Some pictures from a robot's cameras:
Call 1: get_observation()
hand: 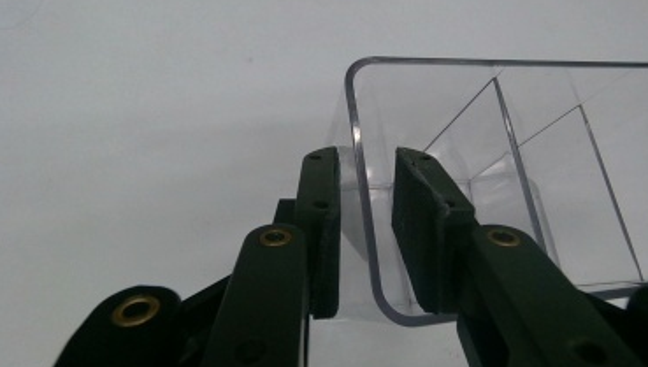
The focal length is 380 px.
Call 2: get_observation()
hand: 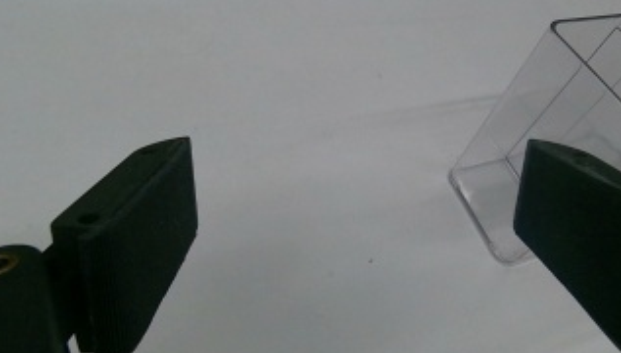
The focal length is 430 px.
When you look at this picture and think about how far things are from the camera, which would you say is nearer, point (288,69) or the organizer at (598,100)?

organizer at (598,100)

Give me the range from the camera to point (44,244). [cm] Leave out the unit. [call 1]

16.4

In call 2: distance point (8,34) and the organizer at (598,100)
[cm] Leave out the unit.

30.4

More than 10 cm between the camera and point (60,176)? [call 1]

Yes

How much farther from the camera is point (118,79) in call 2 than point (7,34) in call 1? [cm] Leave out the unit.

5.1

